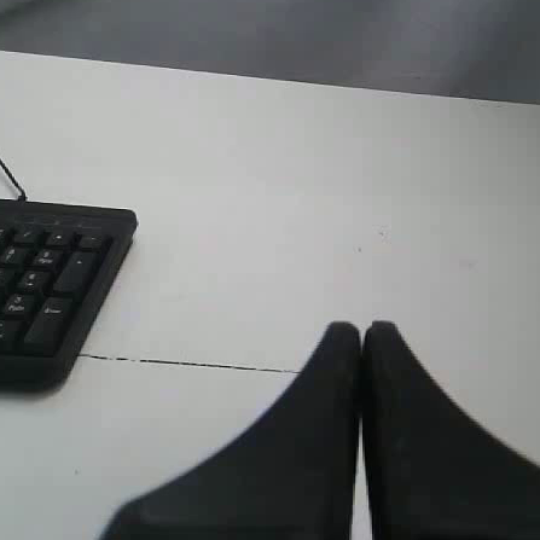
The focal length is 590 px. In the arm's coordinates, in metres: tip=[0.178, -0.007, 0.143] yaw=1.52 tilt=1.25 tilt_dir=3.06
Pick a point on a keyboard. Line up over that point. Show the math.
Keyboard: pixel (33, 283)
Spot straight below the gripper: below the image
Offset right in the image ~ -0.164 m
Offset up in the image ~ 0.173 m
Image right, in the arm's axes = (cos(yaw), sin(yaw)) = (cos(1.52), sin(1.52)) = (0.051, 0.999)
Image up, in the arm's axes = (-sin(yaw), cos(yaw)) = (-0.999, 0.051)
Move = offset right * image right + offset up * image up = -0.164 * (0.051, 0.999) + 0.173 * (-0.999, 0.051) = (-0.181, -0.155) m
Target = tip + move = (0.178, -0.007) + (-0.181, -0.155) = (-0.003, -0.162) m
Distance to move = sqrt((-0.181)**2 + (-0.155)**2) = 0.238 m
Lined up to begin with (within 0.02 m)? 0.238 >= 0.02, so no
